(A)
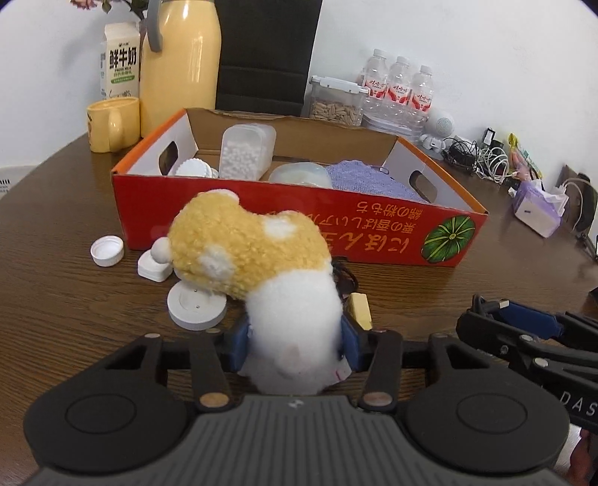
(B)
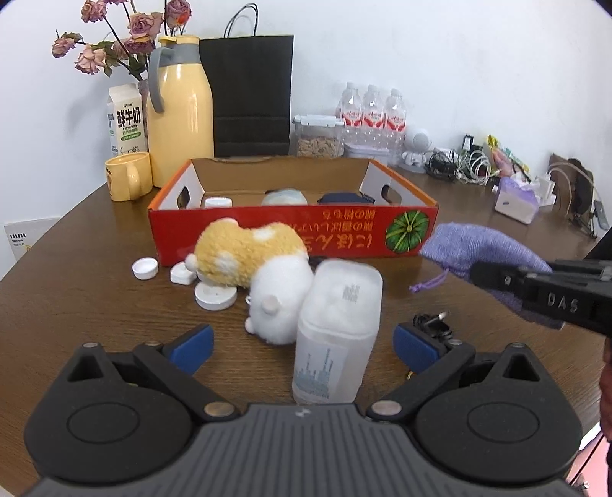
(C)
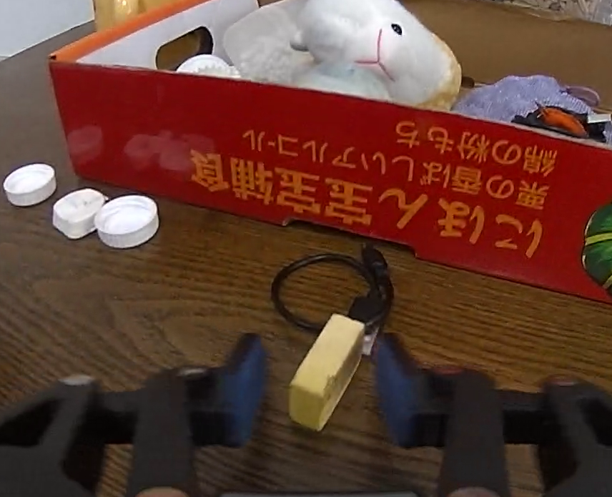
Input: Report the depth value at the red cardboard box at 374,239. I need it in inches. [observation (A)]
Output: 8.9 in
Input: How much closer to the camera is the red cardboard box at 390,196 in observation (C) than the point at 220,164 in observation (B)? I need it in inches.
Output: 9.9 in
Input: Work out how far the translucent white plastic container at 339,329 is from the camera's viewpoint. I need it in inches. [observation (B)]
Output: 5.3 in
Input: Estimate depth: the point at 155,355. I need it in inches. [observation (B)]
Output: 3.2 in
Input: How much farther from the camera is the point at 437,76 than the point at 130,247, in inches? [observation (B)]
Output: 12.9 in
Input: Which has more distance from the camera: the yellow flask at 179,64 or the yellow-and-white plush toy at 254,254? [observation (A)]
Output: The yellow flask
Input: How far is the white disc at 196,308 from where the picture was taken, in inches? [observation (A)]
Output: 6.6 in
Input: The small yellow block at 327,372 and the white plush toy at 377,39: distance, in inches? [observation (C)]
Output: 5.7 in
